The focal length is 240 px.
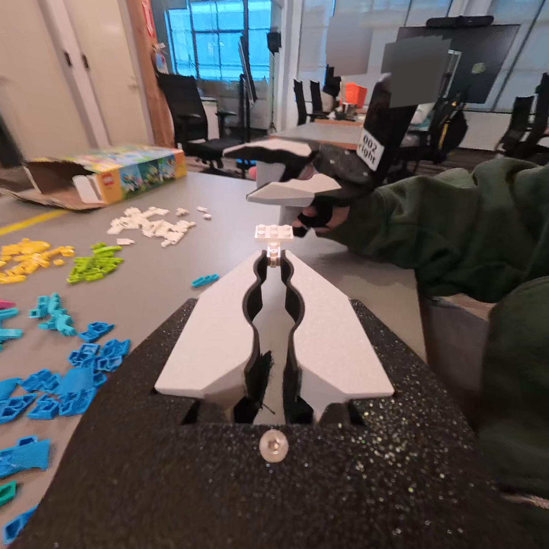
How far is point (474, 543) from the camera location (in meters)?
0.038

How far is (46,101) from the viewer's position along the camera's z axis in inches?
120.89

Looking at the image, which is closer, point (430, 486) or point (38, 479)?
point (430, 486)

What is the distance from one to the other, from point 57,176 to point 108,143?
4394 millimetres

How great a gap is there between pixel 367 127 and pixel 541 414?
0.294 m

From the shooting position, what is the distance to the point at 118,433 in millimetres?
54

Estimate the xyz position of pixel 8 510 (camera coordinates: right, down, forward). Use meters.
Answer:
(-0.142, 0.126, 0.126)

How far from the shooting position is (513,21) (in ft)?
13.833

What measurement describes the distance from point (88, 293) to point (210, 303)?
0.823 ft

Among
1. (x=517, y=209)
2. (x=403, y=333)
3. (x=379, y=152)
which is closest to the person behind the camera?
(x=403, y=333)

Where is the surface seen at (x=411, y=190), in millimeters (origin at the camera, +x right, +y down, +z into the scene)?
(176, -107, 316)

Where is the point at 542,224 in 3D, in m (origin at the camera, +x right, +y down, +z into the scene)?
(0.294, -0.055, 0.272)

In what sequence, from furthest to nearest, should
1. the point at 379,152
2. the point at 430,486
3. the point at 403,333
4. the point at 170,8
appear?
the point at 170,8, the point at 379,152, the point at 403,333, the point at 430,486

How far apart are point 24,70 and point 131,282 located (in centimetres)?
443.7

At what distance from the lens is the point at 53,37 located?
2981mm

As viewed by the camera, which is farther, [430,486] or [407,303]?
[407,303]

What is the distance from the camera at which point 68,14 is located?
3.004 metres

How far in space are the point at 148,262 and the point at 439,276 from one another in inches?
15.76

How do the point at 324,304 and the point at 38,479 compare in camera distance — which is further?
the point at 38,479

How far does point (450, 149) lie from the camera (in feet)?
8.892

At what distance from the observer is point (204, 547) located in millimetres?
37

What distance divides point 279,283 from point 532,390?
0.236 metres

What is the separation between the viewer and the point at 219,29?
16.243 feet
